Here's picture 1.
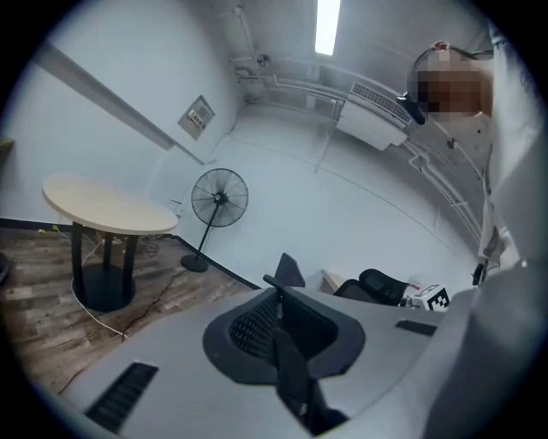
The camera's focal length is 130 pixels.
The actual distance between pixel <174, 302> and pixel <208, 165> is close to 2.14 metres.
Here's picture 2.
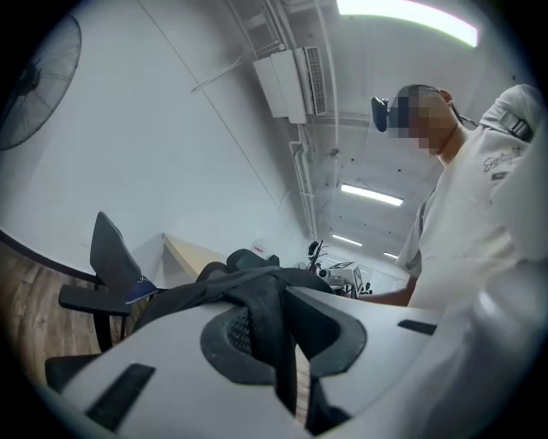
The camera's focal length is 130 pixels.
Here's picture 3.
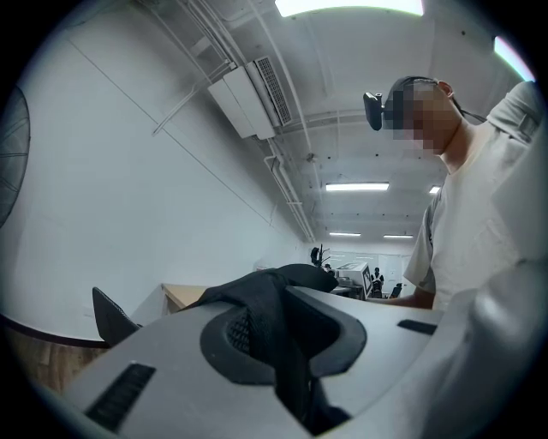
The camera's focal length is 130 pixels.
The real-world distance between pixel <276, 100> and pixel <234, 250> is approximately 2.15 metres.
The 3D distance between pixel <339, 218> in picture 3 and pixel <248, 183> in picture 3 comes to 4.48 metres.
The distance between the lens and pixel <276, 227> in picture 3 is 3.33 metres.
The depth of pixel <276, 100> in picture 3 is 1.21 metres.
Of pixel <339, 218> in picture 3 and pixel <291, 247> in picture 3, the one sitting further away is pixel <339, 218> in picture 3.
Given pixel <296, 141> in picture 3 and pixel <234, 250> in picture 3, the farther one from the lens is pixel <296, 141> in picture 3.
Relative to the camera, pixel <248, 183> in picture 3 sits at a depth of 2.27 metres.
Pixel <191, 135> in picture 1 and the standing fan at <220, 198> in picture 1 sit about 1.12 metres from each other.
